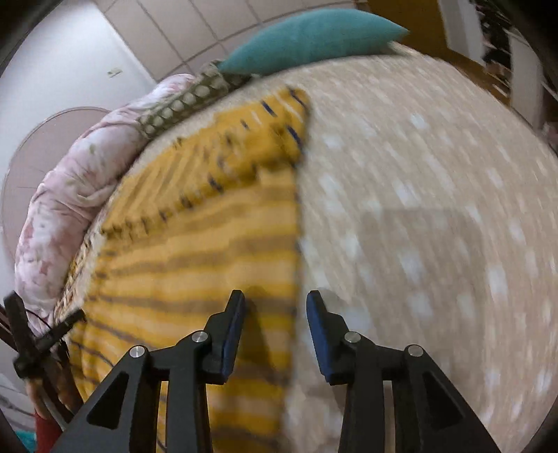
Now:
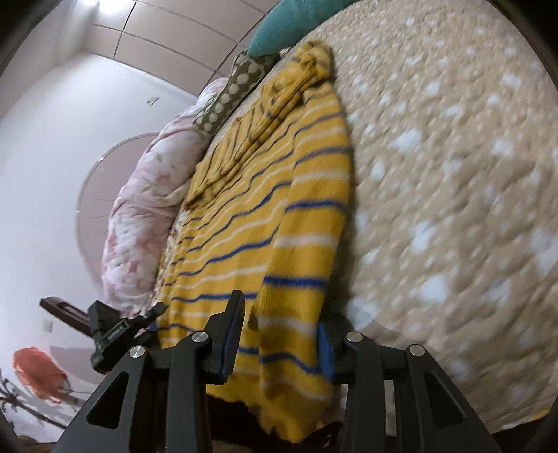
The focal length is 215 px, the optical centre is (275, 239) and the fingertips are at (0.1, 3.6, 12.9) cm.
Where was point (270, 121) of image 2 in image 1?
[211, 190]
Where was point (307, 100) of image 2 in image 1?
[260, 185]
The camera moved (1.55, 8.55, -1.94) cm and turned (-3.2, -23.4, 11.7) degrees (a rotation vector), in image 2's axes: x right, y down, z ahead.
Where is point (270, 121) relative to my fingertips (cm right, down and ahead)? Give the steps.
Same point in image 1: (211, 190)
Lens distortion: too large to triangulate
Depth ~ 23.4 cm
Right of the camera ~ -0.7 cm
Down from the camera ~ -14.5 cm
Offset = (right, down, depth) - fingertips = (-0.7, -14.5, 23.4) - (0.1, 3.6, 12.9) = (-0.8, -18.1, 10.5) cm
Between the fingers? no
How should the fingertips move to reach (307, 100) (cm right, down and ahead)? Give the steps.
Same point in image 1: (260, 185)
Lens distortion: too large to triangulate
Depth ~ 18.5 cm
Right of the camera ~ 3.2 cm
Down from the camera ~ -14.2 cm
Offset = (right, down, depth) - fingertips = (3.2, -14.2, 18.5) - (0.1, 3.6, 12.9) = (3.1, -17.8, 5.6) cm
Between the fingers? no
